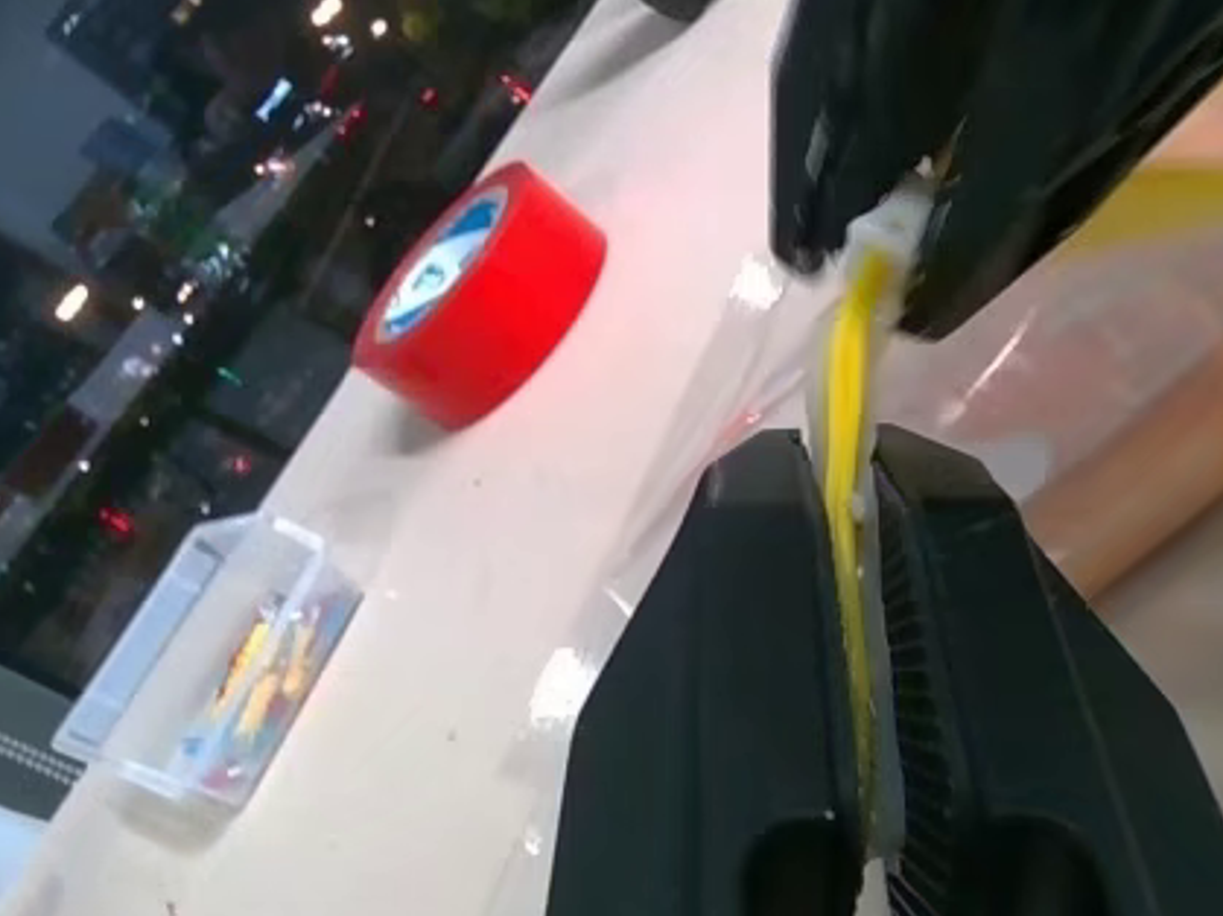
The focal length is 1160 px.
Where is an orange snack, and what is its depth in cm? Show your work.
Pixel: (1151, 462)
Endpoints: (1125, 426), (1198, 514)
Apparent size = sqrt((1198 - 1125)^2 + (514 - 426)^2) = 114 px
Physical size ≈ 1.7 cm
Distance from the camera = focal length * physical size / apparent size = 1160 * 1.7 / 114 = 17.3 cm
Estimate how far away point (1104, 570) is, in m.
0.180
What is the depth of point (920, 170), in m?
0.089
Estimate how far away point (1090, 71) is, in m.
0.079
